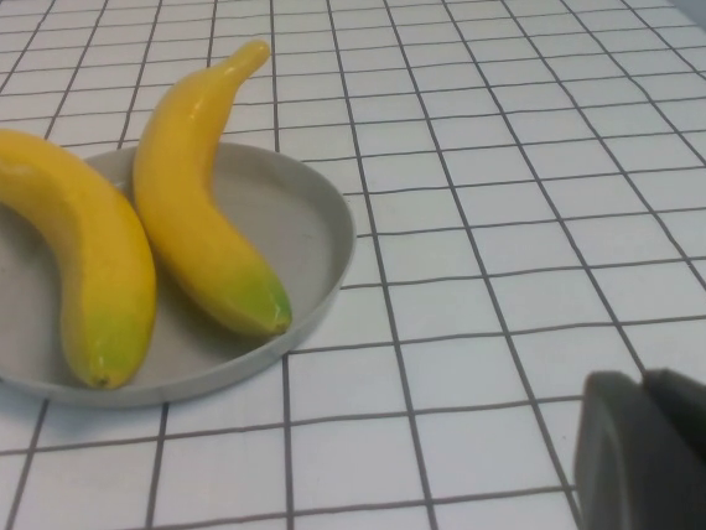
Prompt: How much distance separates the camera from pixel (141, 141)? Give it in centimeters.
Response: 39.8 cm

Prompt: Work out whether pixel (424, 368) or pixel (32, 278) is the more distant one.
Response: pixel (32, 278)

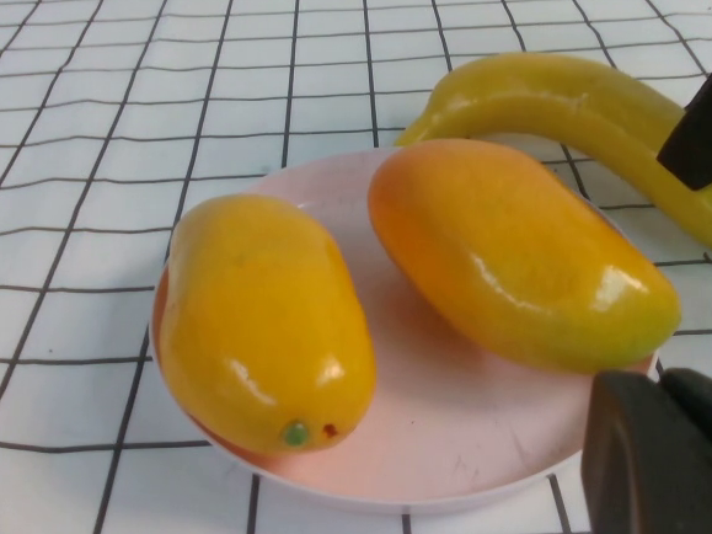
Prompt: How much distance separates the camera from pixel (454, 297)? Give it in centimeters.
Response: 23.4 cm

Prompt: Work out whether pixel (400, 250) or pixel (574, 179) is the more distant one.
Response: pixel (574, 179)

